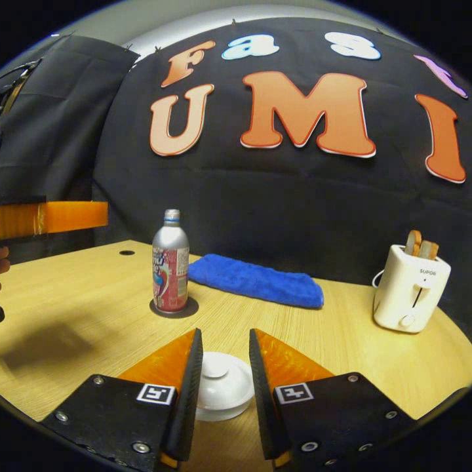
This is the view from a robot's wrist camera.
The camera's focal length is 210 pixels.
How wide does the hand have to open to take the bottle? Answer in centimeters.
about 5.9 cm
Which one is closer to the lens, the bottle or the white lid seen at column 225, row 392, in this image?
the white lid
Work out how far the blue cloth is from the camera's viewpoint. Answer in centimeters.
about 51.1 cm
